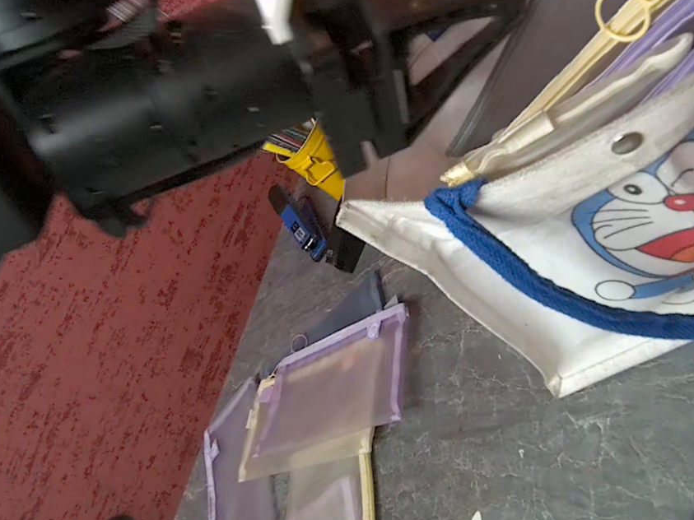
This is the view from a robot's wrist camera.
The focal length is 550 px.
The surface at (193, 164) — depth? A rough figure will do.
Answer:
About 9 inches.
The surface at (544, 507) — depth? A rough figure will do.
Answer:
About 16 inches.
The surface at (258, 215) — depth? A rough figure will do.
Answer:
About 39 inches.
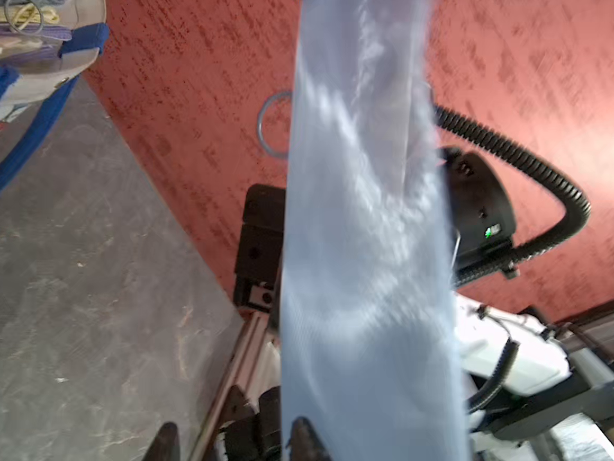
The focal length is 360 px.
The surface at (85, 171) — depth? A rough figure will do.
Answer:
About 20 inches.
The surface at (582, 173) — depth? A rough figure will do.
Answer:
About 27 inches.
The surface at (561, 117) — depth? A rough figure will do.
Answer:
About 26 inches.
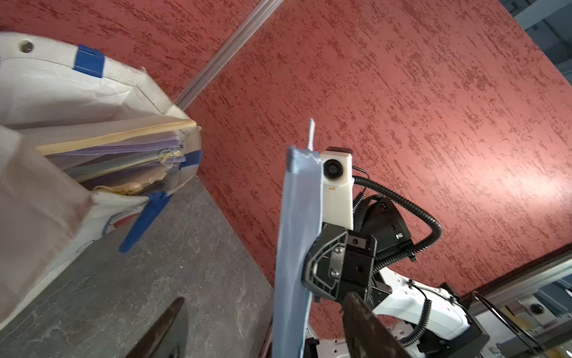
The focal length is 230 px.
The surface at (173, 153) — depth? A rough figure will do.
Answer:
About 14 inches.
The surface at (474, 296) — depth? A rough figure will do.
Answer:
About 23 inches.
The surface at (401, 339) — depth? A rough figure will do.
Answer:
About 16 inches.
